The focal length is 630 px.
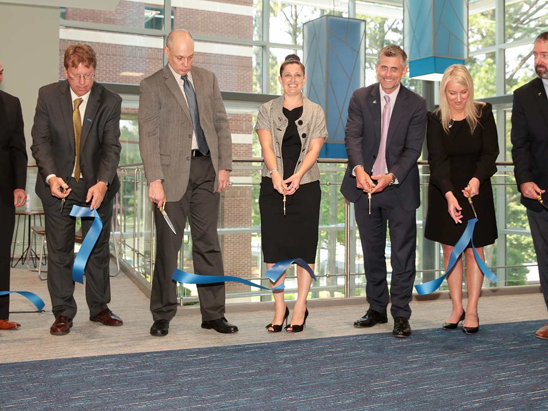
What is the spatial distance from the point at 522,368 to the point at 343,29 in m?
3.24

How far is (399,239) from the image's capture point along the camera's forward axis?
3.82 meters

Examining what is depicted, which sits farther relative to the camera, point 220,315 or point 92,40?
point 92,40

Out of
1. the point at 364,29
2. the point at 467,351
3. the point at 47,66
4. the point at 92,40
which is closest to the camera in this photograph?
the point at 467,351

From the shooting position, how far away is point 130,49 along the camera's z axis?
10.4 metres

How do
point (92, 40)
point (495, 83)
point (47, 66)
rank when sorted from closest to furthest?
point (47, 66) → point (92, 40) → point (495, 83)

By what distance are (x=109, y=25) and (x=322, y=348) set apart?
830 cm

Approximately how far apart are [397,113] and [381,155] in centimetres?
26

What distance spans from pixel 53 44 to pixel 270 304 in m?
5.39

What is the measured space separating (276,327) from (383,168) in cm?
115

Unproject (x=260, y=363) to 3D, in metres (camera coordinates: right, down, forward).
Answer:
(-0.07, 0.77, 3.08)

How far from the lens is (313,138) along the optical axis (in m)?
3.70

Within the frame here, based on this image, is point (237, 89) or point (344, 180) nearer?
point (344, 180)

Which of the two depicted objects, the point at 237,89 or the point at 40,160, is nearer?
the point at 40,160

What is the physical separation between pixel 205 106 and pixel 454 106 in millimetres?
1474

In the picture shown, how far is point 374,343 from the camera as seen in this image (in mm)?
3540

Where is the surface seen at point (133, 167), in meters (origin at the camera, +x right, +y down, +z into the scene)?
(-1.49, -0.41, 6.69)

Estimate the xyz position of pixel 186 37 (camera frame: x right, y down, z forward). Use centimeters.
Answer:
(-49, -94, 353)

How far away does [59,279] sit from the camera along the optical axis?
3.79 metres

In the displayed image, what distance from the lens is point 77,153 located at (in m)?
3.75

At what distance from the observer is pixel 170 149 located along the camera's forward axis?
3.63 meters

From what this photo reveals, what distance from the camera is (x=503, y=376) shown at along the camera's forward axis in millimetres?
2915

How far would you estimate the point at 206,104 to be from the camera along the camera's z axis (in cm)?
372
